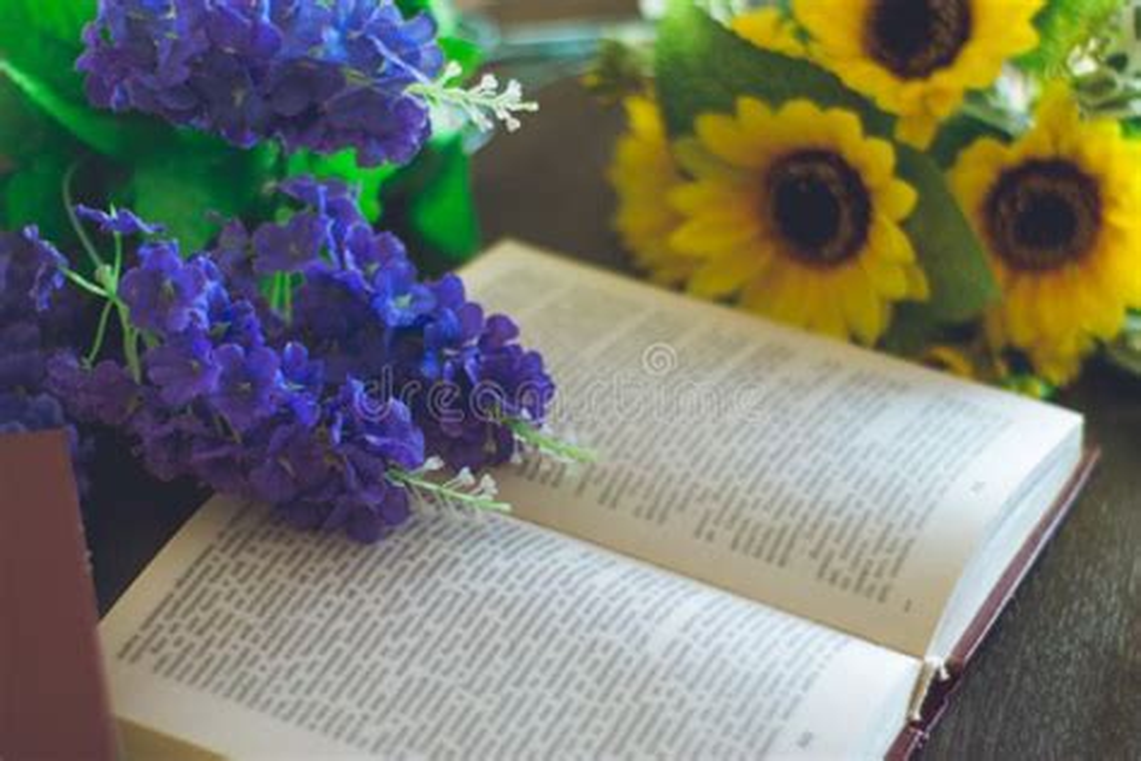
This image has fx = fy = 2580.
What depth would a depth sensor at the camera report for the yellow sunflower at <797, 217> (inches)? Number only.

34.5

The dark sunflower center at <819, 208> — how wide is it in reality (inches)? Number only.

1.6

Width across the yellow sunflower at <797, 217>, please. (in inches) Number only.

3.7

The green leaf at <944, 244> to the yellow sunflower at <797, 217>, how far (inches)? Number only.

2.1

